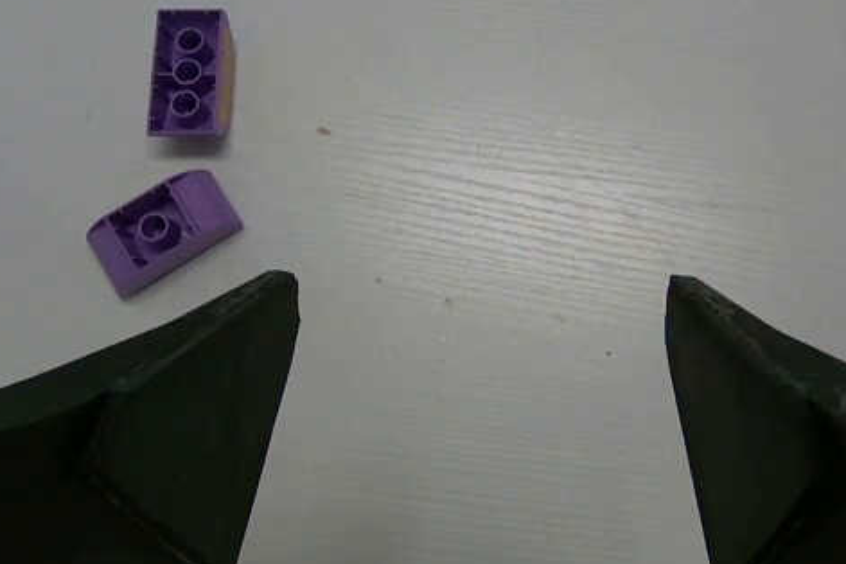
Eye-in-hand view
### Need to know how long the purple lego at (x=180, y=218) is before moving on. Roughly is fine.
Approximately 60 mm.

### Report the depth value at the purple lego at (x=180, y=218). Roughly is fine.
Somewhere near 321 mm.

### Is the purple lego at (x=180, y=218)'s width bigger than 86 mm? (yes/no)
No

